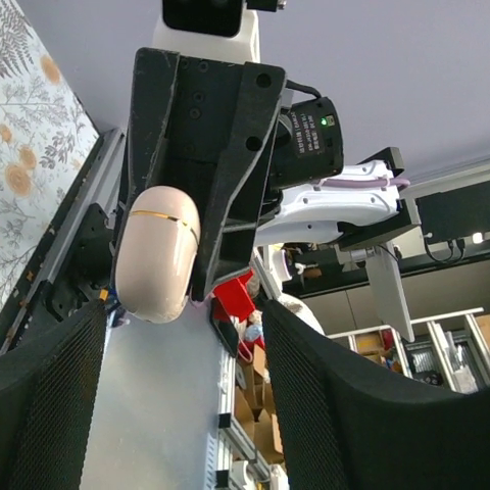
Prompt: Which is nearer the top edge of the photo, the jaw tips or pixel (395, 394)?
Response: the jaw tips

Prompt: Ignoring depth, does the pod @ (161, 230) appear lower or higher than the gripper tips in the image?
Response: higher

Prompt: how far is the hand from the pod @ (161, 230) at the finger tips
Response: 3 centimetres

